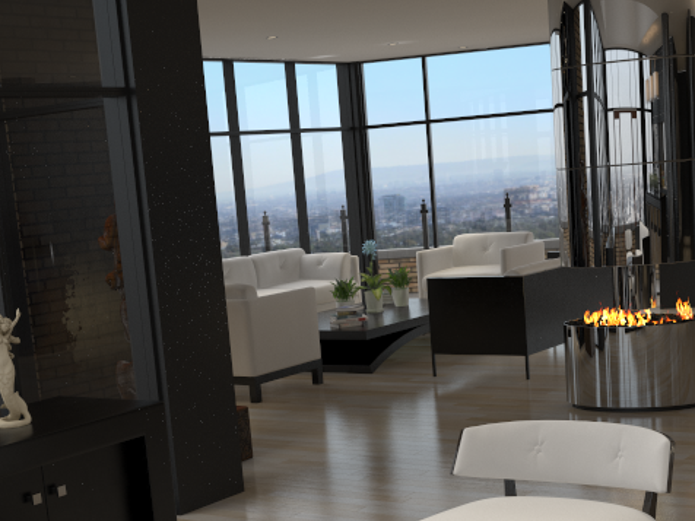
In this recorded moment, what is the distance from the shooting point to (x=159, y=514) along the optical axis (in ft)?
16.7

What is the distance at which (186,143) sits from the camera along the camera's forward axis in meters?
6.31

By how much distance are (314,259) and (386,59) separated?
2.69m

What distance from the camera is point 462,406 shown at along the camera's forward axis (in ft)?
27.7

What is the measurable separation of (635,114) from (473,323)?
2.37m

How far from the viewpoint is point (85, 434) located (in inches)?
188

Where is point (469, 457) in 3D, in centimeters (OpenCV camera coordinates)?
(43, 69, 445)

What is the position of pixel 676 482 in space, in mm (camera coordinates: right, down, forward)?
(1572, 1057, 6095)

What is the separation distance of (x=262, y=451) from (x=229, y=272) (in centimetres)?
484

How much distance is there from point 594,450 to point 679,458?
93.9 inches

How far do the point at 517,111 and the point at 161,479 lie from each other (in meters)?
9.66

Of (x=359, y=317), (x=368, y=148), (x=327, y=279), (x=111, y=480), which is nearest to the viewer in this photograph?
(x=111, y=480)

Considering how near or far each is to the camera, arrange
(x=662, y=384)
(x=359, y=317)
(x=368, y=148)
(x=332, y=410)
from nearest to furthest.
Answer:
(x=662, y=384) → (x=332, y=410) → (x=359, y=317) → (x=368, y=148)

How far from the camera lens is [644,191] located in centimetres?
767

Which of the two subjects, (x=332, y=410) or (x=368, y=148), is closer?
(x=332, y=410)

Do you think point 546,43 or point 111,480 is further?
point 546,43

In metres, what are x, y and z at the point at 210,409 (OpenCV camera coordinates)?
(-0.68, 0.74, 6.39)

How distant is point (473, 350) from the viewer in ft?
31.2

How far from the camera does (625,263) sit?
774 cm

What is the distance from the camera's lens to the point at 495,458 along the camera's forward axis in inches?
176

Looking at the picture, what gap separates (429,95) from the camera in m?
14.4

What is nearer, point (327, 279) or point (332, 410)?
point (332, 410)

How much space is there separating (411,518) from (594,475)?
163 centimetres
